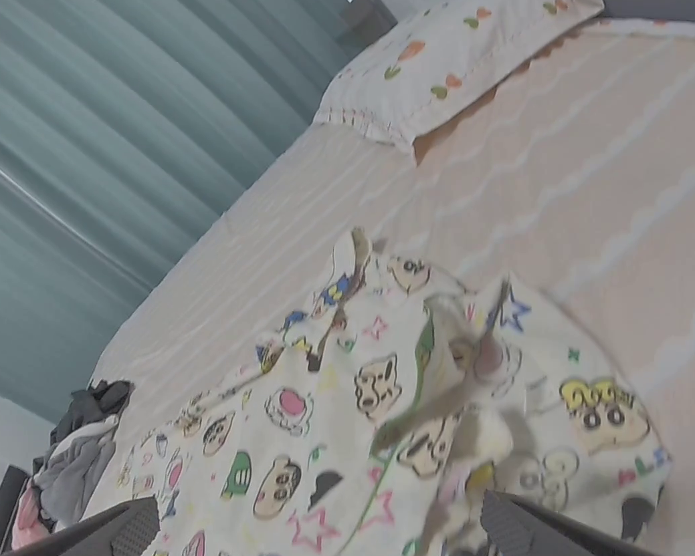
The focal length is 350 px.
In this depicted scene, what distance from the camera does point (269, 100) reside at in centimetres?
141.7

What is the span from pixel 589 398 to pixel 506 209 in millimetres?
180

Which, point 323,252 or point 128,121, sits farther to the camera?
point 128,121

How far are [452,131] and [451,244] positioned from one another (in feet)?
0.714

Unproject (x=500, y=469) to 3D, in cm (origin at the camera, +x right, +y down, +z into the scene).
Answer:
(7.9, 9.3, 15.1)

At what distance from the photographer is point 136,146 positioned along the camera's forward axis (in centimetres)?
134.7

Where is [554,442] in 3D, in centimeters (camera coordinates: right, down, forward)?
(10.2, 7.5, 14.4)

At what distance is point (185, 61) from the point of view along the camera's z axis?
1255 mm

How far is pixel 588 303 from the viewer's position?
0.184m

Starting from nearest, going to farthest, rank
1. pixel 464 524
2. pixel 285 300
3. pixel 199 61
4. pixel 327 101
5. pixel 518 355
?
pixel 464 524 → pixel 518 355 → pixel 285 300 → pixel 327 101 → pixel 199 61

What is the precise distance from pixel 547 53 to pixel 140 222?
165.4cm

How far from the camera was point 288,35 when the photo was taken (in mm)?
1332

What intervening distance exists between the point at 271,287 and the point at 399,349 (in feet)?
0.961

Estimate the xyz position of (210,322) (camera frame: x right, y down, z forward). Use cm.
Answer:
(-24.4, 7.6, 58.4)

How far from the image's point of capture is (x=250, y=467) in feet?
0.858

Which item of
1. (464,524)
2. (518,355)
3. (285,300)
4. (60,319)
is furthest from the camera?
(60,319)

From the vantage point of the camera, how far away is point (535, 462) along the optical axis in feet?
0.468

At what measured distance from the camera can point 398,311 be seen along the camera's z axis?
0.852 feet

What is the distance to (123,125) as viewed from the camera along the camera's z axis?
129.3cm

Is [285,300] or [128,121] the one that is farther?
[128,121]

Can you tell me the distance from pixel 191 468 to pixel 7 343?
232.4 centimetres

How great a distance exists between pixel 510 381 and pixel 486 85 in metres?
0.415

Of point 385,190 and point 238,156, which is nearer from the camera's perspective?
point 385,190
